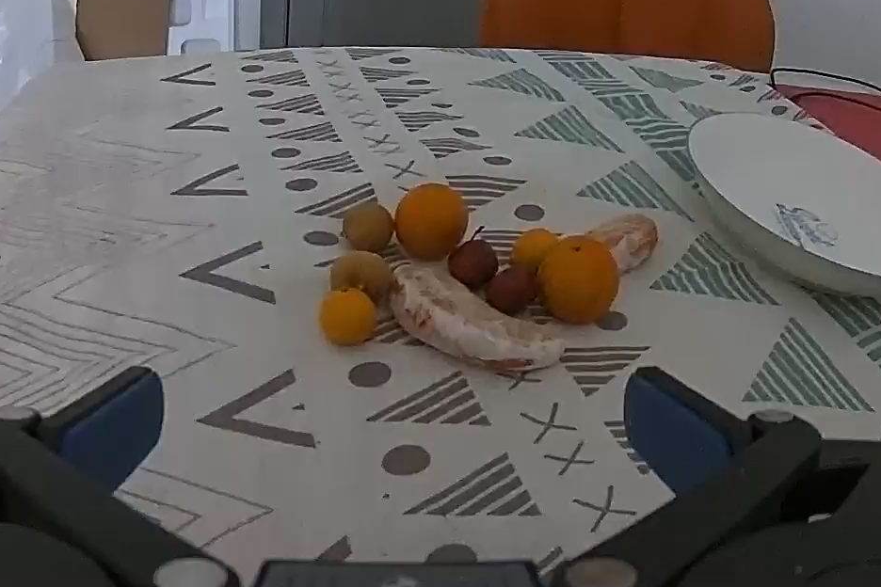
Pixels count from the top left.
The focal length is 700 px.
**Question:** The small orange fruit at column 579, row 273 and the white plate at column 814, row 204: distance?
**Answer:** Somewhere around 0.253 meters.

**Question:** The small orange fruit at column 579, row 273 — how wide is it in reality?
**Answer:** Just about 0.039 meters.

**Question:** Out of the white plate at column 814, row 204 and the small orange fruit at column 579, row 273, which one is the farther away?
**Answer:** The white plate is more distant.

